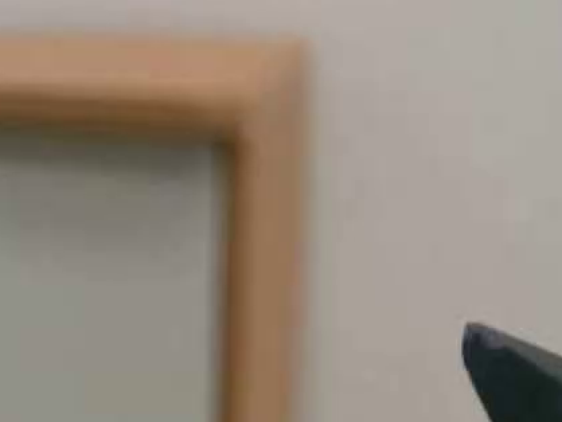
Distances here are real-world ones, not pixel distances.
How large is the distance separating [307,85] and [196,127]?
0.37 meters

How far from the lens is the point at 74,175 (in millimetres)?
340

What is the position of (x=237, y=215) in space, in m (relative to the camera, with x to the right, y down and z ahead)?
(-0.024, 0.002, 0.339)

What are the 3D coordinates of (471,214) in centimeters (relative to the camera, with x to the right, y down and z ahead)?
(18.0, 0.4, 69.1)

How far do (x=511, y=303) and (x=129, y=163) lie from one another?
487 mm

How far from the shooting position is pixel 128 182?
1.107ft

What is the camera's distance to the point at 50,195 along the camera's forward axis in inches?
13.60

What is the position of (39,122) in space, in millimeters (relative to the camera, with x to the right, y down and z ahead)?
(-120, -34, 313)

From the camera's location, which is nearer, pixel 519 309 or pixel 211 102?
pixel 211 102

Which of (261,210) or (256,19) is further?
(256,19)

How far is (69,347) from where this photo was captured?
14.52 inches

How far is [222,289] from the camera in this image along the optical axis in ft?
1.15

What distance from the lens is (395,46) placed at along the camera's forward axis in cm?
66.7

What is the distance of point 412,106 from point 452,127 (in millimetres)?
40

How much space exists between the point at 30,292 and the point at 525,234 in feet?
1.64

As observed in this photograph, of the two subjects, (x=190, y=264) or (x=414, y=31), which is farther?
(x=414, y=31)

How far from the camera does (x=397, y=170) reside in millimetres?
689

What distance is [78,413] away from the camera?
378 mm

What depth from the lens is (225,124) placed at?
31.8cm

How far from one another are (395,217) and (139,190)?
0.41 metres

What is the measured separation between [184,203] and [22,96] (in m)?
0.09
